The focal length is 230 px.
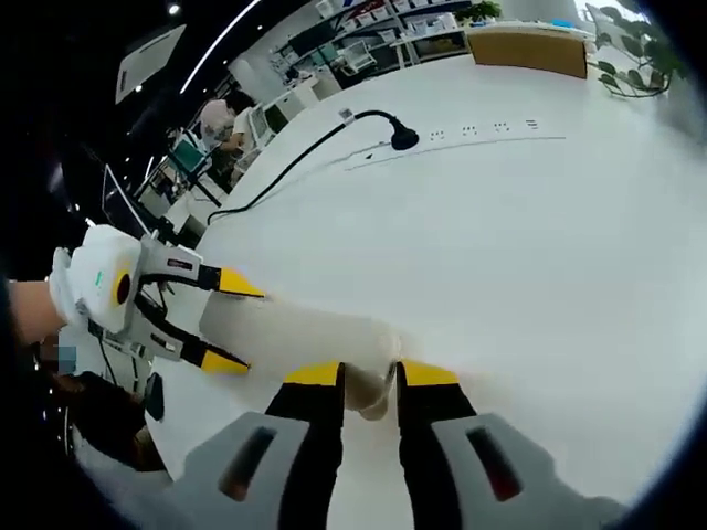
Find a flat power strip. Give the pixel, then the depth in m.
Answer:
(475, 138), 0.217 m

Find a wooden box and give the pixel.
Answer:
(525, 51)

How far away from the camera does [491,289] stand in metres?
0.136

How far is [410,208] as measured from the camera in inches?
8.15

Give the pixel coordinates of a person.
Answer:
(227, 122)

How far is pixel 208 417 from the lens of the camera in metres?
0.184

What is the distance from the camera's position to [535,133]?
180mm

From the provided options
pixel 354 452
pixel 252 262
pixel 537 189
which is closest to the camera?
pixel 354 452

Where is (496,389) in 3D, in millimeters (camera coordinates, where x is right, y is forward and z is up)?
(77, 103, -76)

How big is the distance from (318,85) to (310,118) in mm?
2990

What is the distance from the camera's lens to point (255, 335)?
0.183 meters

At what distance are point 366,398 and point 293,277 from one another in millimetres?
153

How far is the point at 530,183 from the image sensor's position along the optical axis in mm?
157

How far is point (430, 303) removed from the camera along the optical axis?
153mm

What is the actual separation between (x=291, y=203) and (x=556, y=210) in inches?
12.60

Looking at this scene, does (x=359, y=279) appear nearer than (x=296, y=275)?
Yes

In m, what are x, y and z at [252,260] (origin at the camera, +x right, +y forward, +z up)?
(-0.153, 0.293, -0.003)

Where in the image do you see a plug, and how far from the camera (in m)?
(398, 138), 0.270 m

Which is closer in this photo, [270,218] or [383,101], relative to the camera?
[270,218]

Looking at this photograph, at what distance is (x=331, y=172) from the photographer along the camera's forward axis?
31.2 cm

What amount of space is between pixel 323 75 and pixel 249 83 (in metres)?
1.543
